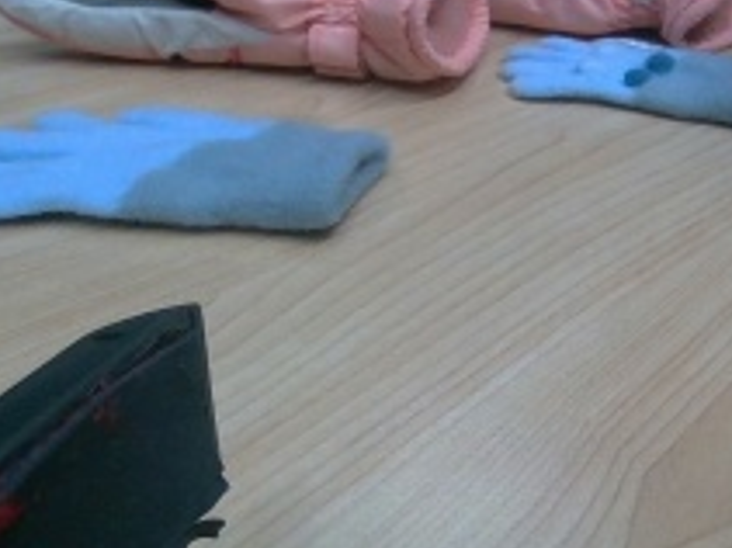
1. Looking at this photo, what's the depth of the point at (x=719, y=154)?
285 millimeters
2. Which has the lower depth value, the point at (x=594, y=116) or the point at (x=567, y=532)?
The point at (x=567, y=532)
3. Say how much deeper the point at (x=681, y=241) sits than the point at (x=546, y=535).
88 millimeters
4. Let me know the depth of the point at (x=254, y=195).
241 millimeters
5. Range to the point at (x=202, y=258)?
235 millimeters
